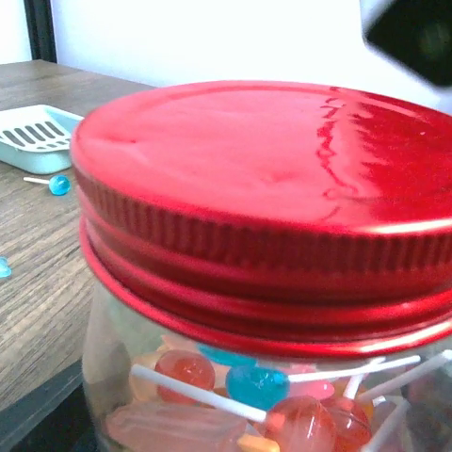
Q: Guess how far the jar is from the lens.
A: approximately 3.9 cm
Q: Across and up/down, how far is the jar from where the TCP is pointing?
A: right: 0.3 cm, then up: 5.4 cm
